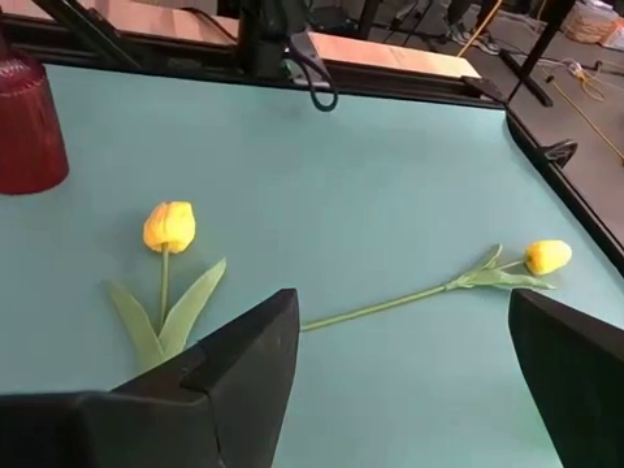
Based on this wrist cam shot, is the tulip stem located at 165,248 left of where the TCP is now? Yes or no?
yes

Based on this wrist cam shot, is the yellow tulip located at 546,252 left of where the TCP is now? Yes or no?
no

Based on this wrist cam shot, is the red vase left of where the TCP is now? Yes or no?
yes

Based on this wrist cam shot, is the tulip leaf located at 182,316 left of where the TCP is now? Yes or no?
yes

Depth to the red vase, please. I need it in inches. Leave out the unit.
10.6

